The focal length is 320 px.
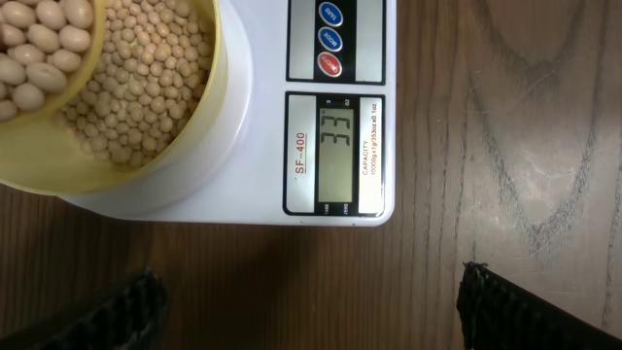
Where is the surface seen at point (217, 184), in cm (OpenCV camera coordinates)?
(-5.3, 0.5, 17.4)

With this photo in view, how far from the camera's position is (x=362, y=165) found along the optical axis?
0.175 metres

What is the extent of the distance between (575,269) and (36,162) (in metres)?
0.277

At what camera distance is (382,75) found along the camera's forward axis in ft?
0.588

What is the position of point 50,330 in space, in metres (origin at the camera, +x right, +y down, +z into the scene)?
(-0.051, 0.030, 0.061)

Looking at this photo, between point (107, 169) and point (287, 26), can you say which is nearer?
point (107, 169)

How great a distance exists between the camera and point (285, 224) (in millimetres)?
174

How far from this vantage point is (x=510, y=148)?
0.610 feet

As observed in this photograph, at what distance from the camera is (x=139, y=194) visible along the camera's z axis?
16.0cm

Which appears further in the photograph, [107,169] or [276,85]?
[276,85]

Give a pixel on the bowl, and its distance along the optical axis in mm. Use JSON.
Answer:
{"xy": [58, 165], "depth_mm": 135}

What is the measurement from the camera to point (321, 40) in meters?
0.179

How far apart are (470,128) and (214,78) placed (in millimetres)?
150

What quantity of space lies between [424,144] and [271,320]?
0.460ft

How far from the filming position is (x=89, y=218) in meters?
0.201

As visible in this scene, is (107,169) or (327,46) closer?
(107,169)

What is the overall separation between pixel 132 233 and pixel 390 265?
161mm

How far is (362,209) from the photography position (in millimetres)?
173
